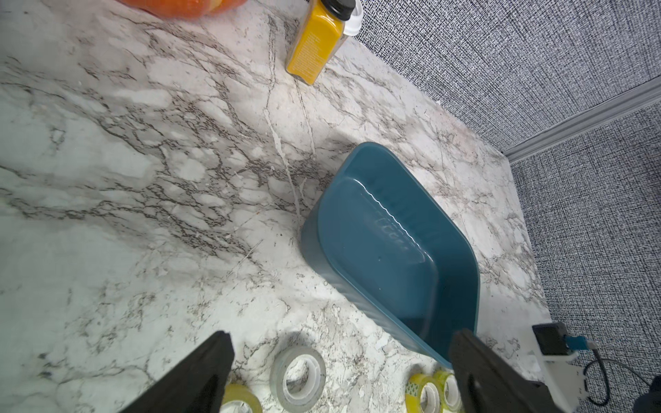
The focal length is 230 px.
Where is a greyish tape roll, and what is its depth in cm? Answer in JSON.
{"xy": [301, 398], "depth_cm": 19.7}
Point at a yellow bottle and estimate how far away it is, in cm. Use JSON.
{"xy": [322, 28], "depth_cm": 25.6}
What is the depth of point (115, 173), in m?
0.179
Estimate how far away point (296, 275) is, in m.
0.237
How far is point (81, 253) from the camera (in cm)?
15.7
